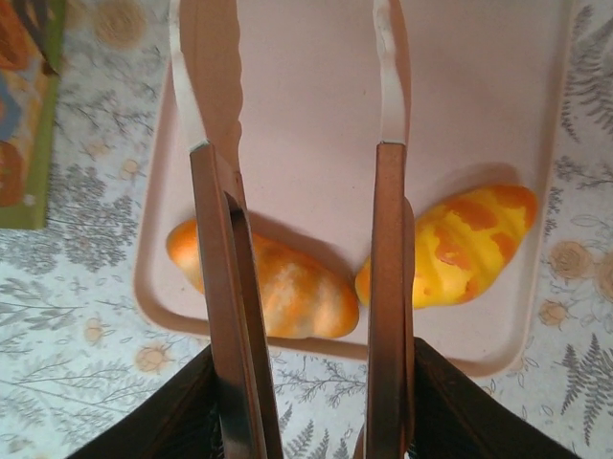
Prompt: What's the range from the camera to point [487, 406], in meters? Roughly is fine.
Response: ~0.06 meters

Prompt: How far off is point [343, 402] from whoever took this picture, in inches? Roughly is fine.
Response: ~10 inches

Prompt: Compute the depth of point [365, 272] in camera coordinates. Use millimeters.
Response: ~240 millimeters

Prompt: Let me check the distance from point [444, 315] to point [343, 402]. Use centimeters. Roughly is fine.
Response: ~9 centimeters

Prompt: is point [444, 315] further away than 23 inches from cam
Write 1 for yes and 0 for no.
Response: 0

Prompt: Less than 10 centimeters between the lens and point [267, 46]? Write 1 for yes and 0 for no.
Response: 0

